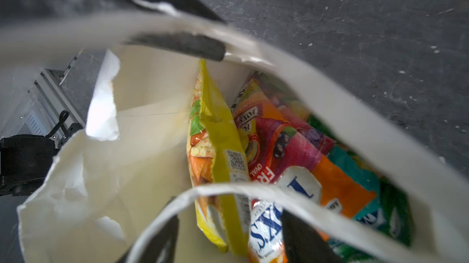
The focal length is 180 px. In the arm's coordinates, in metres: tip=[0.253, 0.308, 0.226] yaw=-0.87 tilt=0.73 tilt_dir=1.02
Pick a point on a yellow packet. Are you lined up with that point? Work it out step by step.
Yellow packet: pixel (216, 154)
Spot straight below the gripper: (263, 167)
Offset right in the picture: about -0.016 m
Offset up in the picture: about 0.025 m
Picture right, in the arm's axes = (cos(yaw), sin(yaw)) = (cos(-0.87), sin(-0.87)) = (0.645, -0.764)
Picture up, in the arm's axes = (-sin(yaw), cos(yaw)) = (0.764, 0.645)
Move = offset right * picture right + offset up * picture up = -0.016 * (0.645, -0.764) + 0.025 * (0.764, 0.645) = (0.009, 0.028) m
New position = tip + move = (0.253, 0.308) + (0.009, 0.028) = (0.262, 0.336) m
Distance to move = sqrt(0.009^2 + 0.028^2) = 0.029 m
Lined up (within 0.02 m)? 0.029 >= 0.02, so no
